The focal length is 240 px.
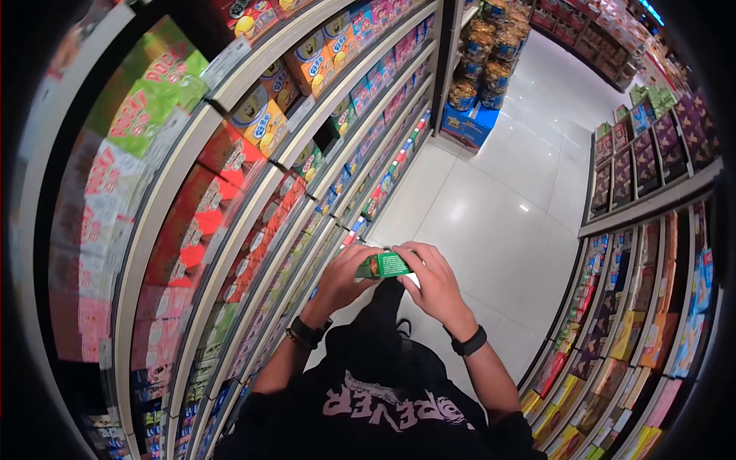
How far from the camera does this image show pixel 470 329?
33.4cm

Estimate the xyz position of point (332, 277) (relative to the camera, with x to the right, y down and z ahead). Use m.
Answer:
(-0.066, 0.086, 0.406)

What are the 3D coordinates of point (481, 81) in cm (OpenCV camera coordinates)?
(63.9, -84.0, 104.3)

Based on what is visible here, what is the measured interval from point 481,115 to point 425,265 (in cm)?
119.9

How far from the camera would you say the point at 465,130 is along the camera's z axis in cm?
127.6

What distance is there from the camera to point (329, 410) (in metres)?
0.236

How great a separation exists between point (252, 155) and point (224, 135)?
0.085 metres

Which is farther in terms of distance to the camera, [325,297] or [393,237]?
[393,237]

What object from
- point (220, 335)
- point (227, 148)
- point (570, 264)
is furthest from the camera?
point (570, 264)

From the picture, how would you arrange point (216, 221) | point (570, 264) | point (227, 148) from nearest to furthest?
point (227, 148) → point (216, 221) → point (570, 264)

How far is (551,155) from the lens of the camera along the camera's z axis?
4.318 ft

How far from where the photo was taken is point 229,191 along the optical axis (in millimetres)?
405

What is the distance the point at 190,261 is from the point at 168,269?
0.180 feet

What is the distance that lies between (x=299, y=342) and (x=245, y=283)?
33.4 centimetres

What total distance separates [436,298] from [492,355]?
0.154 meters

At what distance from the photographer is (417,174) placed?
4.709 ft

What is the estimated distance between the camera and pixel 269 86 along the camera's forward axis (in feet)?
1.303

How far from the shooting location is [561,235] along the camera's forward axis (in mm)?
1226

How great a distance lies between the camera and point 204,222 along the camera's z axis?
1.235ft

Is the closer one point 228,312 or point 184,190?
point 184,190

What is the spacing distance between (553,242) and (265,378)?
1.662 meters

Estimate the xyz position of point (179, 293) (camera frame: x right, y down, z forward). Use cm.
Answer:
(-41.6, 14.2, 37.8)
